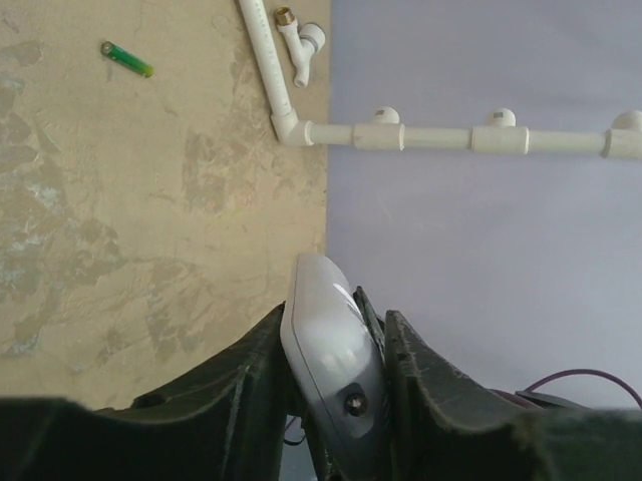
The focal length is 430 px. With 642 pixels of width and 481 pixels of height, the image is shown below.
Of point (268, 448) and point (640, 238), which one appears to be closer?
point (268, 448)

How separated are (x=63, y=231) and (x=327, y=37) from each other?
22.92 inches

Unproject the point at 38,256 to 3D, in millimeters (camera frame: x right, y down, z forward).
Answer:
(-189, 11, 308)

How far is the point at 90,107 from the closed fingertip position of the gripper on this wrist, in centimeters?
28.6

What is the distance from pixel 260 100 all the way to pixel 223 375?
1.695 ft

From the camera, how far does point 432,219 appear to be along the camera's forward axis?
2.632ft

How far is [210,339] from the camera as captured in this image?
1.638ft

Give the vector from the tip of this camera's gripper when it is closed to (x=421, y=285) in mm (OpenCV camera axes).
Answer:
(191, 62, 679)

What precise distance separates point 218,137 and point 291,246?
23.8 cm

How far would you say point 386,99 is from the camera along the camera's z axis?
2.616ft

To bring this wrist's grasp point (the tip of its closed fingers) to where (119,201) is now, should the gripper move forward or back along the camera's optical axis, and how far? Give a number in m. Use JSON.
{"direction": "forward", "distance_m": 0.220}

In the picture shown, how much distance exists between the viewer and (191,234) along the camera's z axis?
1.487 feet

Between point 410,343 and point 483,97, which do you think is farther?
point 483,97

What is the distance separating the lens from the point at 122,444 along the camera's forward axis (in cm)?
4.6

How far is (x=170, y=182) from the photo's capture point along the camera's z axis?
1.381ft

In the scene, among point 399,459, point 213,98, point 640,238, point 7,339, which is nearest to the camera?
point 399,459

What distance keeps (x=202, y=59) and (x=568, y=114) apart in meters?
0.594

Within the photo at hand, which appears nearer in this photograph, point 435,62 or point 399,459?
point 399,459

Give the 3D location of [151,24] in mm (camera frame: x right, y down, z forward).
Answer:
(-144, -186, 384)

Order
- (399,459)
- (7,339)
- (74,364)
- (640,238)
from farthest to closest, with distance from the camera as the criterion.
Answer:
1. (640,238)
2. (74,364)
3. (7,339)
4. (399,459)

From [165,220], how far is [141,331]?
102 mm

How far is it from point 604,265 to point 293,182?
558 mm

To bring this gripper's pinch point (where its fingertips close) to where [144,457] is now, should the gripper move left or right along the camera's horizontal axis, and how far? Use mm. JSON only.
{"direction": "left", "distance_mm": 26}

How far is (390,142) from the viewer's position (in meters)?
0.538

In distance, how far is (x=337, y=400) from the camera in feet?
0.327

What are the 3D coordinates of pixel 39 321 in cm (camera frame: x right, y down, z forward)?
(-19.2, 5.5, 31.2)

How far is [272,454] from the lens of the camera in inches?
4.28
